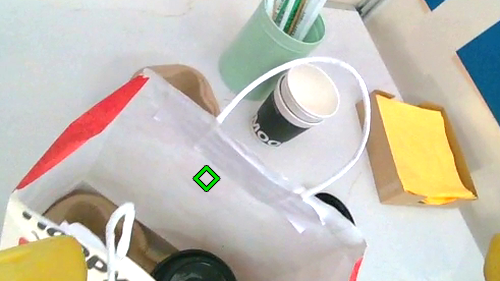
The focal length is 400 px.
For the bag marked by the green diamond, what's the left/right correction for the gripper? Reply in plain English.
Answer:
From here, 6.3 cm to the left.
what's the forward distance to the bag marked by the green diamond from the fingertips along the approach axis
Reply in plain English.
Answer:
Approximately 20.8 cm.
